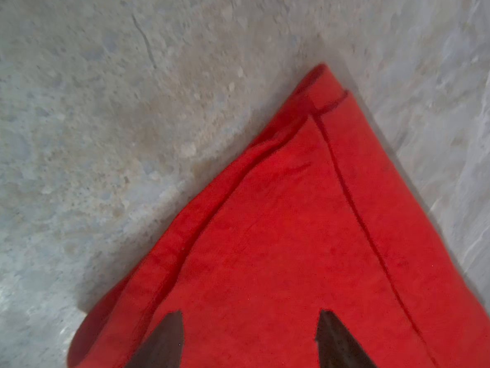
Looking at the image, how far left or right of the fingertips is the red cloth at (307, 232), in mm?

The lateral move that lines the hand up with the red cloth is 33 mm to the right.

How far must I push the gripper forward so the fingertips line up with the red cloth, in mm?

The gripper's remaining advance to be level with the red cloth is 67 mm.

